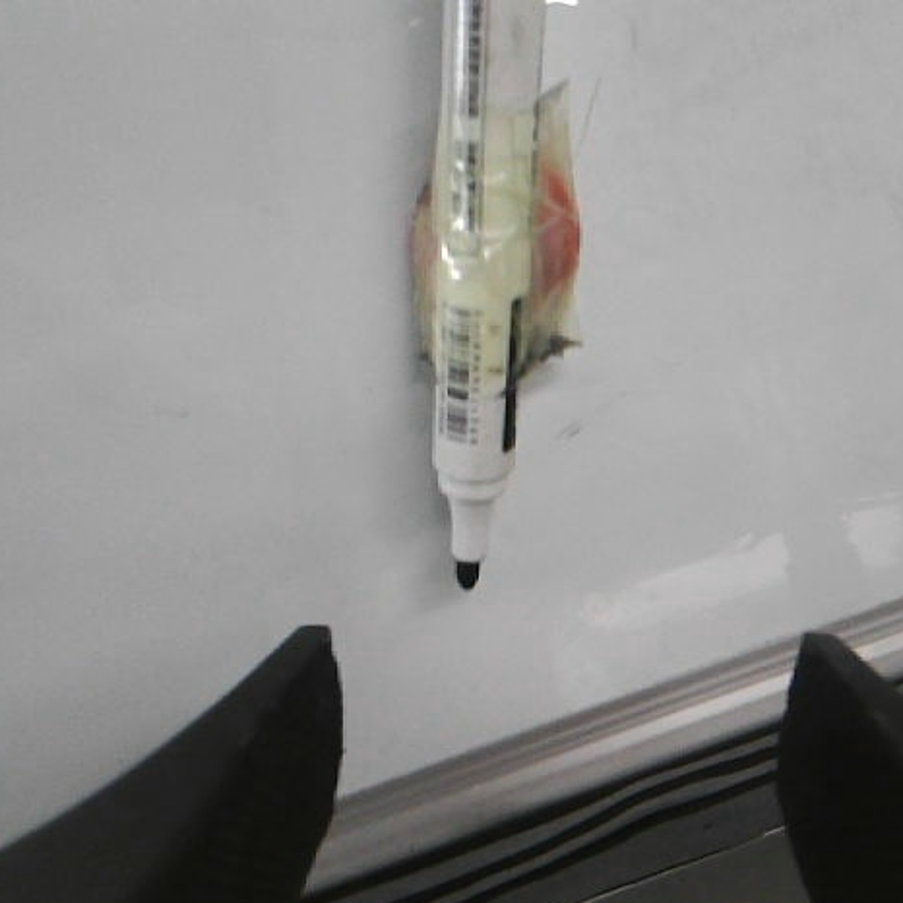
Suppose a robot must pull the whiteboard at column 876, row 369, not push it, so it lines up with the image centre. Which side of the whiteboard at column 876, row 369 should the gripper hold, right or left? Left
Which way, right or left, should you tell someone standing in front of the camera and facing it to turn so the whiteboard at column 876, row 369 is straight ahead? Left
